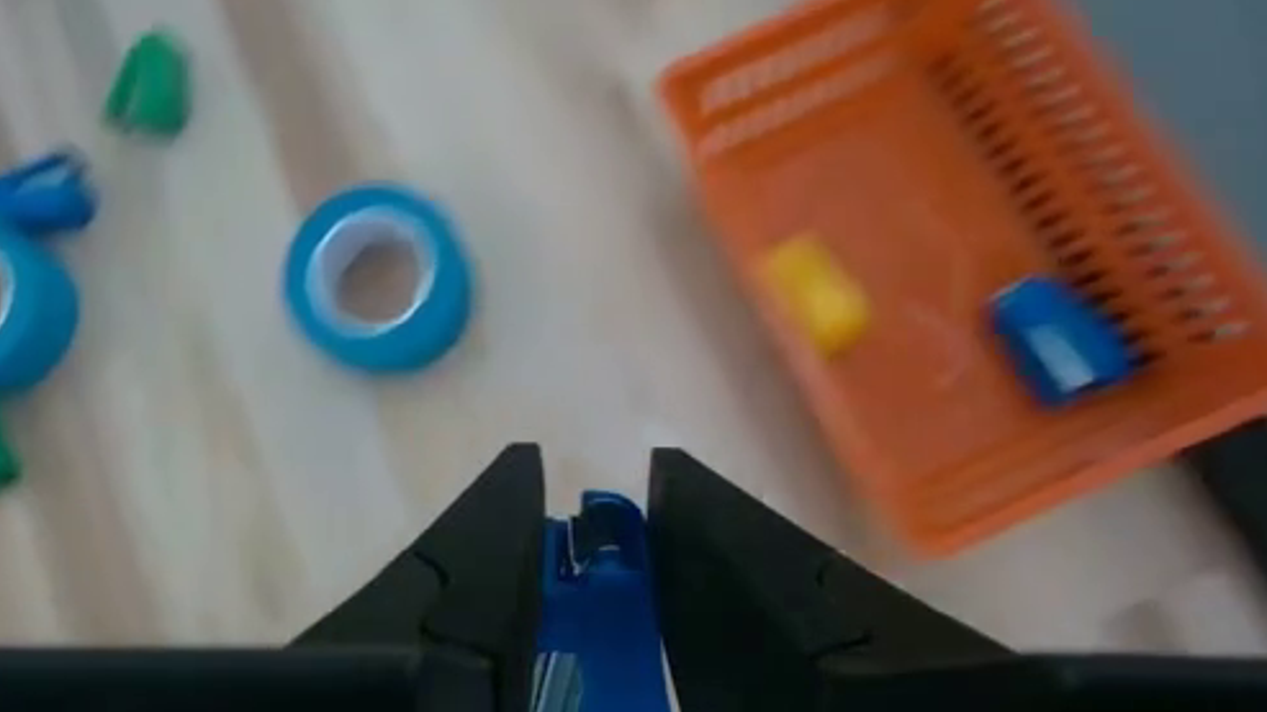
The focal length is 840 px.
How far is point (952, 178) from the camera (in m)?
0.280
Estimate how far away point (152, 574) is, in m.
0.286
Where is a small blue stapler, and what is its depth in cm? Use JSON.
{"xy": [592, 625], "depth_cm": 9.6}
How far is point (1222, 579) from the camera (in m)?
0.245
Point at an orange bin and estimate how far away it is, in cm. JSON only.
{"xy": [993, 427], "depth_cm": 26.0}
